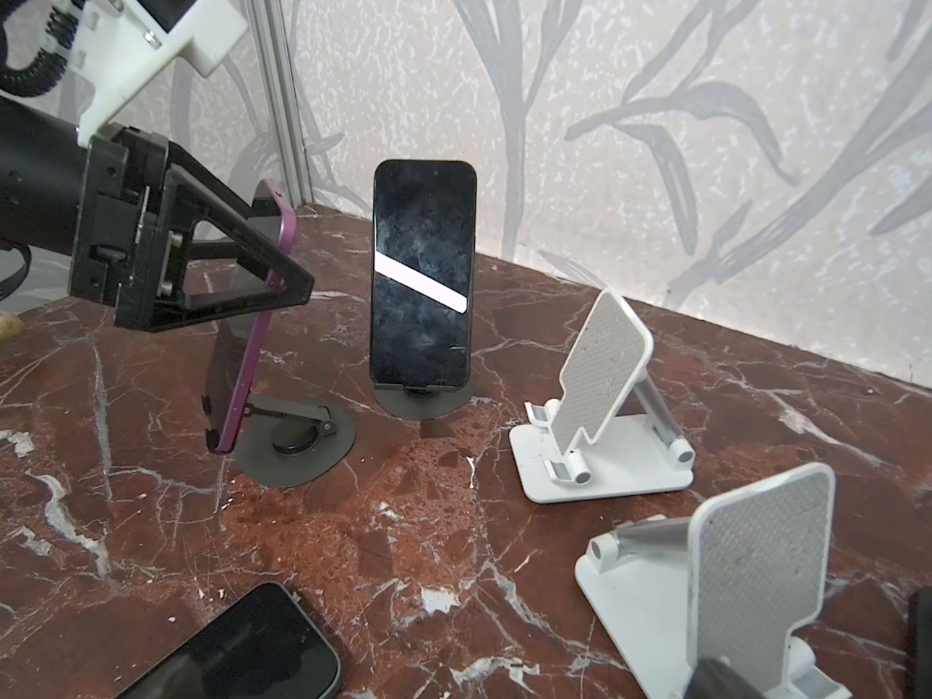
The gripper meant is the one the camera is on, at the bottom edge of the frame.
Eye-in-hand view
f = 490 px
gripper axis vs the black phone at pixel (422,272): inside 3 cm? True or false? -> true
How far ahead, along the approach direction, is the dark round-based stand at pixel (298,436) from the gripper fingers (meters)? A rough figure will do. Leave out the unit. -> 0.24
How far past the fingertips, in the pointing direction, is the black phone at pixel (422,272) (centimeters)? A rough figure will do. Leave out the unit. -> 28
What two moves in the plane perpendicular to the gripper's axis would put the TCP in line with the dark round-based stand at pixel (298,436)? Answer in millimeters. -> left by 106 and down by 92
